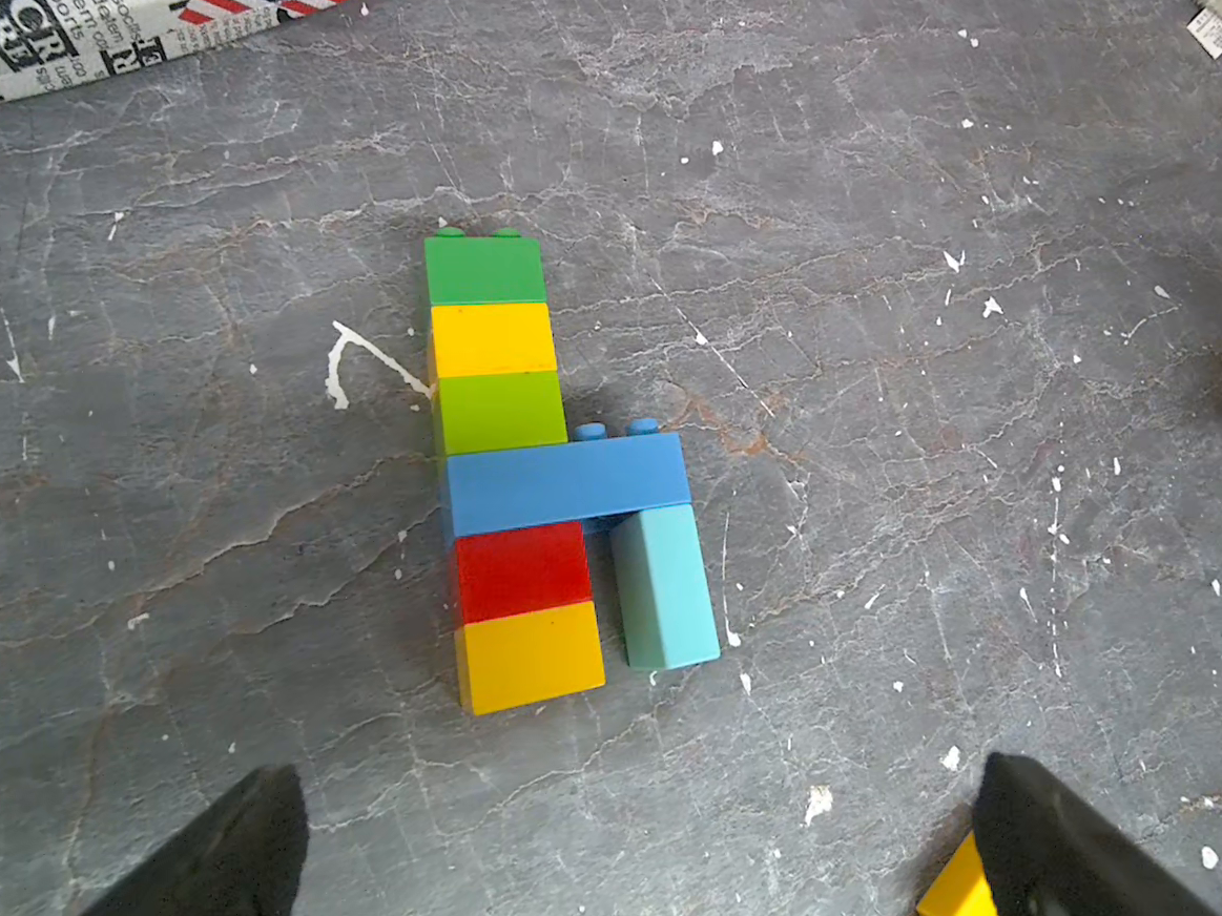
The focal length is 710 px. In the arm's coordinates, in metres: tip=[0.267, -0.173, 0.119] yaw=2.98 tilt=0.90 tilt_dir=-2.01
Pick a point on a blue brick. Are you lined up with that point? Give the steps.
Blue brick: pixel (661, 574)
Spot straight below the gripper: (513, 766)
Offset right in the picture: about 0.030 m
Offset up in the picture: about 0.043 m
Picture right, in the arm's axes = (cos(yaw), sin(yaw)) = (cos(2.98), sin(2.98)) = (-0.987, 0.161)
Picture up, in the arm's axes = (-sin(yaw), cos(yaw)) = (-0.161, -0.987)
Move = offset right * picture right + offset up * picture up = 0.030 * (-0.987, 0.161) + 0.043 * (-0.161, -0.987) = (-0.037, -0.038) m
New position = tip + move = (0.267, -0.173) + (-0.037, -0.038) = (0.230, -0.211) m
Distance to move = sqrt((-0.037)^2 + (-0.038)^2) = 0.053 m
Lined up (within 0.02 m)? 0.053 >= 0.02, so no
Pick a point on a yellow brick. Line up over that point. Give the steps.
Yellow brick: pixel (529, 657)
Spot straight below the gripper: (513, 766)
Offset right in the picture: about -0.003 m
Offset up in the picture: about 0.024 m
Picture right, in the arm's axes = (cos(yaw), sin(yaw)) = (cos(2.98), sin(2.98)) = (-0.987, 0.161)
Picture up, in the arm's axes = (-sin(yaw), cos(yaw)) = (-0.161, -0.987)
Move = offset right * picture right + offset up * picture up = -0.003 * (-0.987, 0.161) + 0.024 * (-0.161, -0.987) = (-0.001, -0.024) m
New position = tip + move = (0.267, -0.173) + (-0.001, -0.024) = (0.266, -0.197) m
Distance to move = sqrt((-0.001)^2 + (-0.024)^2) = 0.024 m
Already lined up (within 0.02 m)? 0.024 >= 0.02, so no
